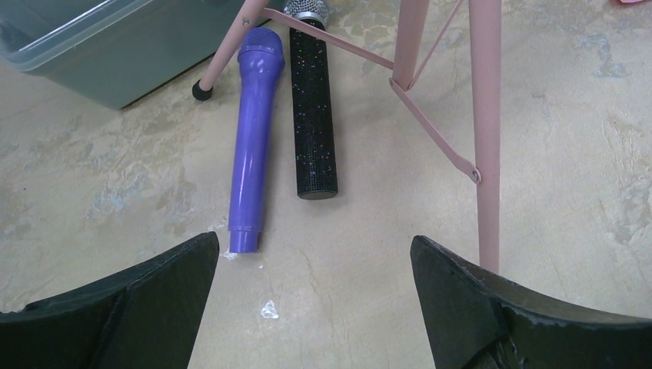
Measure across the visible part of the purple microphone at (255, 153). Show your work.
True span ≈ 23.2 cm
Edge pixels: (250, 252), (262, 27)
Span in pixels = √((262 - 250)² + (252 - 27)²) = 225 px
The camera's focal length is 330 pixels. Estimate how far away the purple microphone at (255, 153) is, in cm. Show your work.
Depth = focal length × true span / span in pixels = 330 × 23.2 / 225 = 34.0 cm
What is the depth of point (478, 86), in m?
0.17
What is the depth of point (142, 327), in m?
0.09
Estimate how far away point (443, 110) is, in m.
0.35
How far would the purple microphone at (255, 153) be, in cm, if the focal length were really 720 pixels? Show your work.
Depth = focal length × true span / span in pixels = 720 × 23.2 / 225 = 74.2 cm
